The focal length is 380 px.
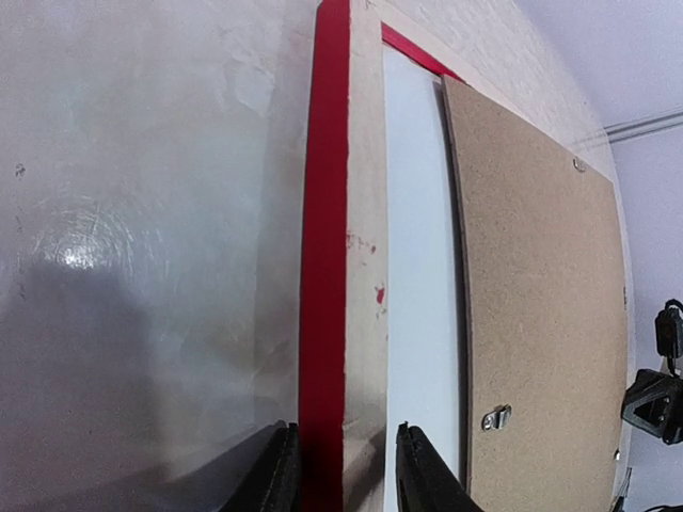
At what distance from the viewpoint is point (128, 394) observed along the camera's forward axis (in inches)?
2.78

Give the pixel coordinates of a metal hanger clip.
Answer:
[496,417]

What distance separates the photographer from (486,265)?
15.5 centimetres

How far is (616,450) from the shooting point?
0.289 meters

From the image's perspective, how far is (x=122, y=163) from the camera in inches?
3.00

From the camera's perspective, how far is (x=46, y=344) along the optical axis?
6.1cm

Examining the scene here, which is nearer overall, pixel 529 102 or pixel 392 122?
pixel 392 122

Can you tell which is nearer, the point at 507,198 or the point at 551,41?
the point at 507,198

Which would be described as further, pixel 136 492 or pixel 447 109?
pixel 447 109

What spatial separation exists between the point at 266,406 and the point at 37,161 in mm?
82

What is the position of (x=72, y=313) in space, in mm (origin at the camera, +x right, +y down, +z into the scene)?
(-57, 12, 65)

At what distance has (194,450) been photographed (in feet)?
0.255

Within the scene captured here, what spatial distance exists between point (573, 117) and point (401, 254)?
1.357ft

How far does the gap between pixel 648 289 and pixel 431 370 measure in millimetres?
748

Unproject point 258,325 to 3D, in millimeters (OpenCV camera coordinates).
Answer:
(-22, 18, 95)

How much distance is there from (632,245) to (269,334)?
0.826m

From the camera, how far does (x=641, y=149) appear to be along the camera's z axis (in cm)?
62.6

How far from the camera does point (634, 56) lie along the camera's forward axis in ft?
1.360
